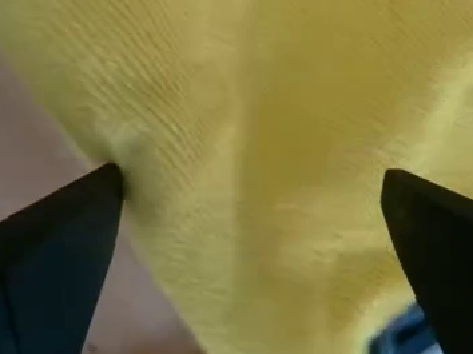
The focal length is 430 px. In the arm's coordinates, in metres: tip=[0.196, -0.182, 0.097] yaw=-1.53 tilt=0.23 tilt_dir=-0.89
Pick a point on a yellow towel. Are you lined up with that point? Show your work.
Yellow towel: pixel (295, 94)
Going straight down, the gripper lands at: (194, 105)
Error right in the image ≈ 0.022 m
Error up in the image ≈ 0.018 m
Image right, in the arm's axes = (cos(yaw), sin(yaw)) = (cos(-1.53), sin(-1.53)) = (0.041, -0.999)
Image up, in the arm's axes = (-sin(yaw), cos(yaw)) = (0.999, 0.041)
Move = error right × image right + error up × image up = 0.022 × (0.041, -0.999) + 0.018 × (0.999, 0.041) = (0.019, -0.021) m
Goal = tip + move = (0.196, -0.182) + (0.019, -0.021) = (0.215, -0.203) m
Length of the move = √(0.019² + (-0.021)²) = 0.028 m
Lined up (within 0.02 m)? 0.028 ≥ 0.02, so no
